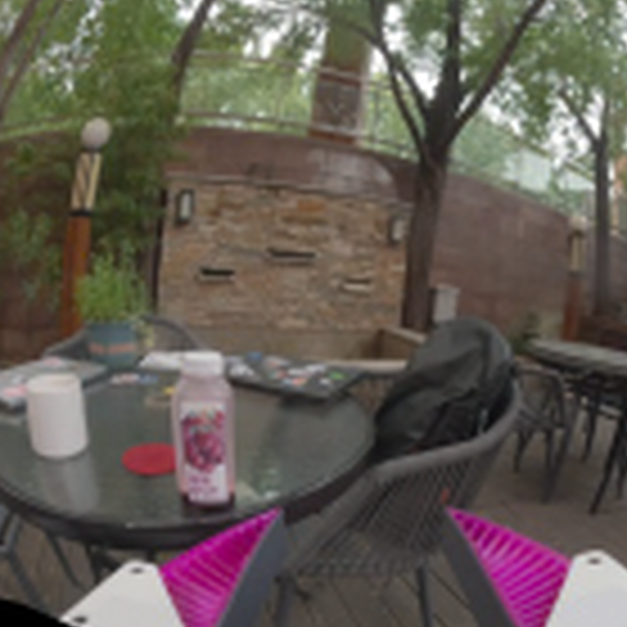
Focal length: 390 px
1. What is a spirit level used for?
It is used to check whether a surface is perfectly horizontal or vertical.
2. Is it the chair near (394, 507) or the pink-labelled bottle near (205, 430) that's closer to the camera?
The pink-labelled bottle.
3. Tell me the distance from the viewpoint to the point at (453, 439).
71.7 centimetres.
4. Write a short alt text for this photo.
A gripper faces an outdoor patio table holding a white cup, a bottle and a potted plant, with a black bag on a chair beside it.
5. How far does the camera sit from the point at (340, 480)?
45.4 centimetres.
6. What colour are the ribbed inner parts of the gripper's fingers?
Bright pink or magenta
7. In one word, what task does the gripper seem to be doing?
Reaching
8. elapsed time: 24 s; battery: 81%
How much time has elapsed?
24 seconds
